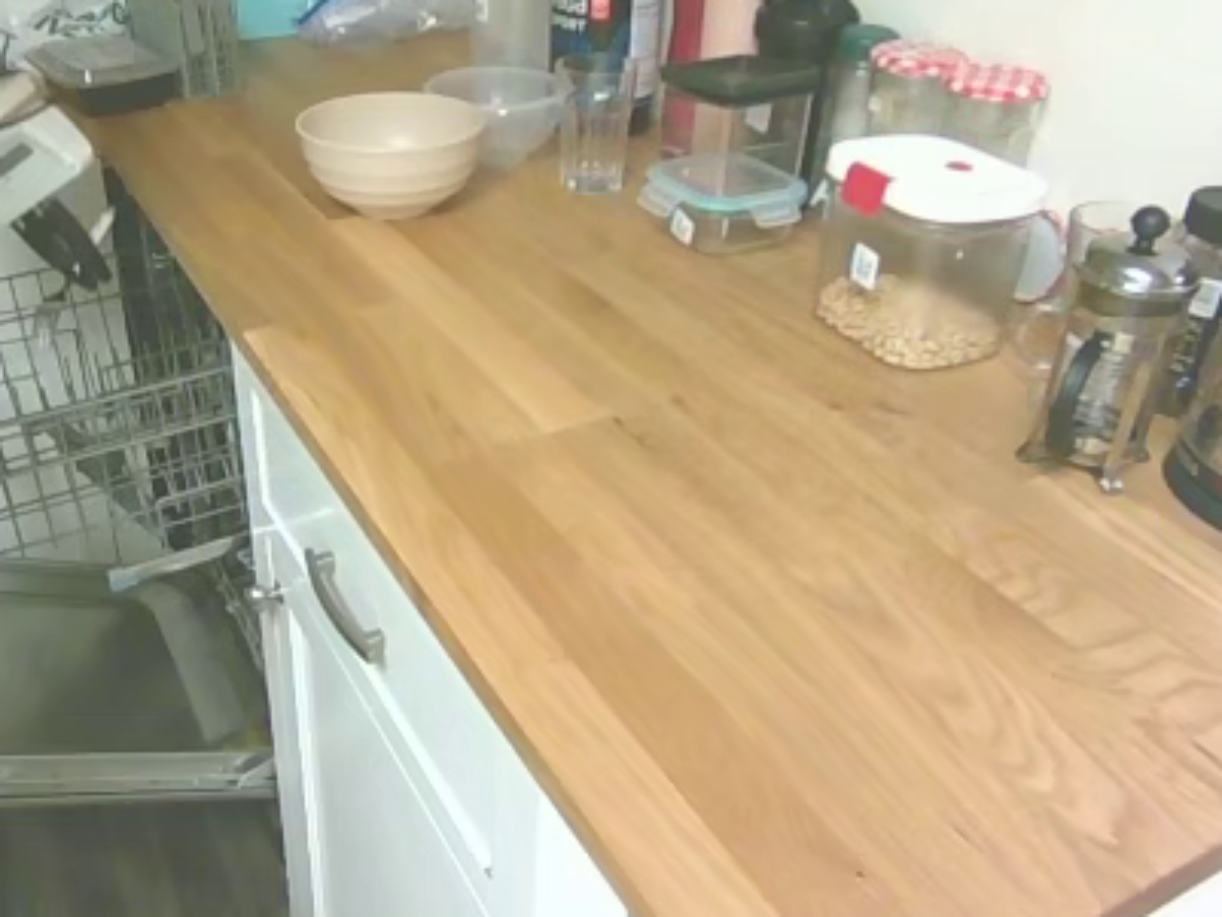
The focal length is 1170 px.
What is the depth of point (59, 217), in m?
1.169
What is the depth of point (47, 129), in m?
1.095
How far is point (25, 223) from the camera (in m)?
1.172
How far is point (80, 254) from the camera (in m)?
1.185
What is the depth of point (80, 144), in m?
1.119
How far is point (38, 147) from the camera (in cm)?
110.0
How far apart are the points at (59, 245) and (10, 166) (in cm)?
9.4
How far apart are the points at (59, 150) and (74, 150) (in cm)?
1.7
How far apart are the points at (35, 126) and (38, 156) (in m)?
0.032
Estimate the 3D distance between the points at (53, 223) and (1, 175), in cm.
6.6
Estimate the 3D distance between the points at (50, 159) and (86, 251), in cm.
11.8
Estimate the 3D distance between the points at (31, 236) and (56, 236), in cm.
2.9
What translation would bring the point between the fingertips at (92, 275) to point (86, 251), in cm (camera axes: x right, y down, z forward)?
-0.2, -2.4, -1.4
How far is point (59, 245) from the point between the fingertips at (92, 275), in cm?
4.8
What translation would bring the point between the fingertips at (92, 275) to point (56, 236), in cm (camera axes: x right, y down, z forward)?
-2.5, -3.7, -3.6
